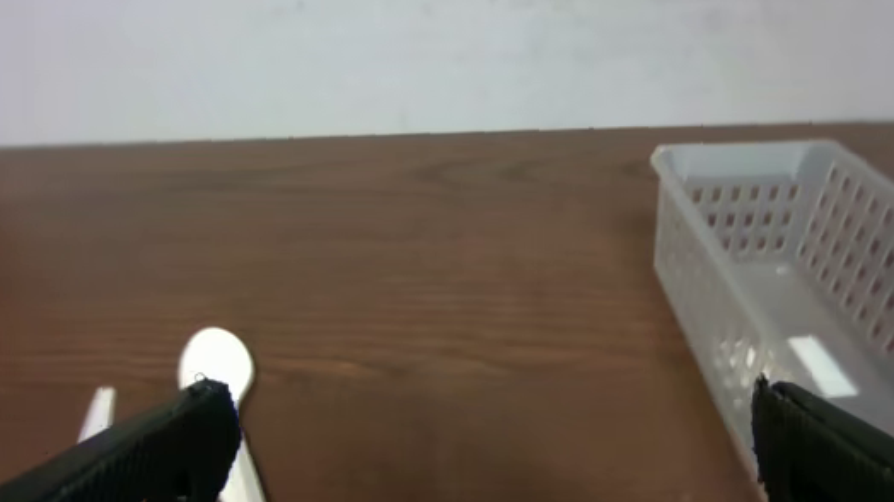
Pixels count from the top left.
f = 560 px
<question>Quick one: is the white spoon near [217, 359] leftward of the tool tip? Reply YES or NO.</question>
<answer>YES</answer>
<question>Test item: indicate whether the white basket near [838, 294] is located left or right of the gripper.</question>
<answer>The answer is right.</answer>
<question>How far forward until the jaws are level with the white spoon near [217, 359]?</question>
<answer>About 0.182 meters.</answer>
